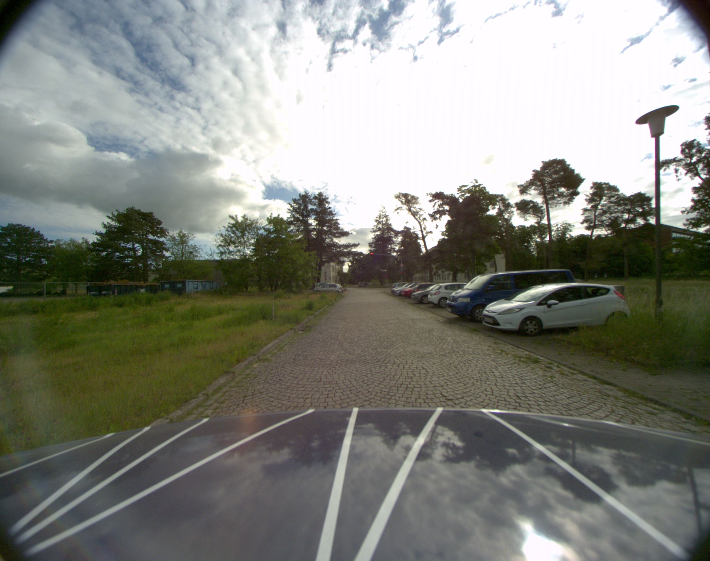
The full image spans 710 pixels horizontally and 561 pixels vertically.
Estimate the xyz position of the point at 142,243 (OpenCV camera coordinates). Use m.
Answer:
(-45.60, -8.40, 53.04)

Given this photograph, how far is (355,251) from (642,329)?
4665 cm

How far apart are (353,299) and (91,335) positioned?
18.4m

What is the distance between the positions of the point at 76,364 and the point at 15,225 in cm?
9033

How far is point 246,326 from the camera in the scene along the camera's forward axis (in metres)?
8.37

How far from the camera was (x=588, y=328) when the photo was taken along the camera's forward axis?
7054 millimetres

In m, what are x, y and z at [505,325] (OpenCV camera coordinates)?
(4.34, 1.21, 7.26)

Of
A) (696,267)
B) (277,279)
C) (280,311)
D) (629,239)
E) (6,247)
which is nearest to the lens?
(280,311)

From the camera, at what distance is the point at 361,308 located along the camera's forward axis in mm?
16113

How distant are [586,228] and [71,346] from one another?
74.2 meters

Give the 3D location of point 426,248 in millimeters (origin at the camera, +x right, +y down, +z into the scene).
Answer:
(14413, -7053, 50956)

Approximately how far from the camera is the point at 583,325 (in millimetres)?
7079

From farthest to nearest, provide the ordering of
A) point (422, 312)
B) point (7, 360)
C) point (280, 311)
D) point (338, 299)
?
point (338, 299), point (422, 312), point (280, 311), point (7, 360)

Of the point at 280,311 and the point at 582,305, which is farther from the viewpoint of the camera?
the point at 280,311

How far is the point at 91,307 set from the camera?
47.3ft

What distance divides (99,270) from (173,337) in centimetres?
5952

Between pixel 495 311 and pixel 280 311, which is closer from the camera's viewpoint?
pixel 495 311

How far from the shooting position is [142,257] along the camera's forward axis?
4999cm

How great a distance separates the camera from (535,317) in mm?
7036

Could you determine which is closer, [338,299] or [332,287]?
[338,299]

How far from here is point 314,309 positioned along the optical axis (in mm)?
14387

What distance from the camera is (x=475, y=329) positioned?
355 inches

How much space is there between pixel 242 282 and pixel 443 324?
24820mm
